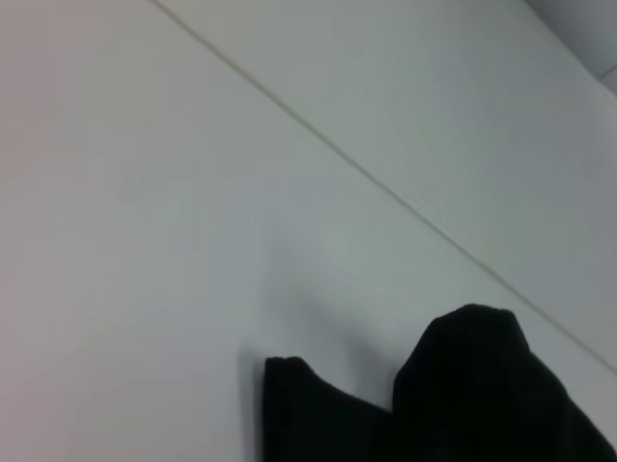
> distance camera the spot at pixel column 348, row 83
[inches] Format: JSON
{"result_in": 16.3}
> how far behind the spot at pixel column 394, row 394, depth-wise, is the spot at pixel column 530, row 260 (inches)? Format: JSON
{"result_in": 7.2}
> For the spot at pixel column 142, row 326 and the spot at pixel column 320, row 46, which is farther from the camera? Format: JSON
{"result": "spot at pixel column 320, row 46"}
> Which is closer to the camera if you compare the spot at pixel column 116, row 294 and the spot at pixel column 490, row 200? Format: JSON
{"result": "spot at pixel column 116, row 294"}
> The spot at pixel column 348, row 83 and the spot at pixel column 142, row 326: distance (inches)? Format: JSON
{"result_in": 9.2}
